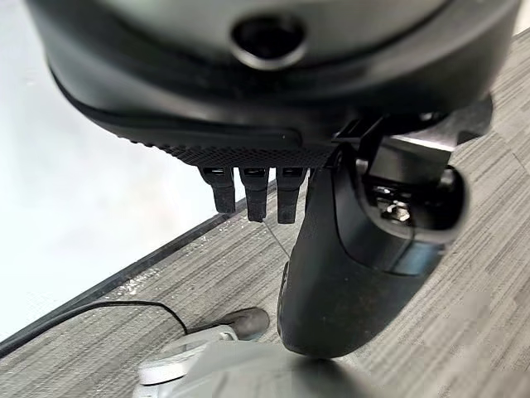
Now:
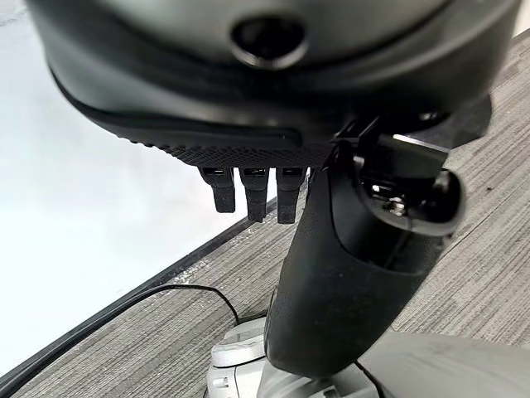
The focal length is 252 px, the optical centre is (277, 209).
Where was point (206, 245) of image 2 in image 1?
[156, 252]
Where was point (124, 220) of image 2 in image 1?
[62, 224]
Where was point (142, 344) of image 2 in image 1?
[80, 358]
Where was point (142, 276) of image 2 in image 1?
[82, 285]
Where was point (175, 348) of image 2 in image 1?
[118, 362]
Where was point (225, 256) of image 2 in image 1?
[177, 264]
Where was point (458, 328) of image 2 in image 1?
[403, 333]
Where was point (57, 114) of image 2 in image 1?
out of view
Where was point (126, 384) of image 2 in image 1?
out of view
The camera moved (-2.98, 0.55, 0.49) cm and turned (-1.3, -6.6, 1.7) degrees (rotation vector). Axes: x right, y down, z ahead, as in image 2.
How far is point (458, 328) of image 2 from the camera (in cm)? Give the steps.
Match in image 1: (403, 333)
Lens distortion: small
Corrected for the turn = (403, 333) rotated by (1.3, 6.6, -1.7) degrees = (444, 330)
Shift in x = 444 − 458 = -14 px
Pixels from centre = 444 − 277 = 167 px
Depth = (focal length × move right − pixels from centre × move ahead) / shift = (252 × (-2.98) − 167 × 0.49) / (-14) = (-750.96 − 81.83) / (-14) = -832.79 / (-14) = 59.5 cm
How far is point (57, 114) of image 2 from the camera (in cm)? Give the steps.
Match in image 1: out of view, so can't triangulate
Depth ≈ 31.2 cm
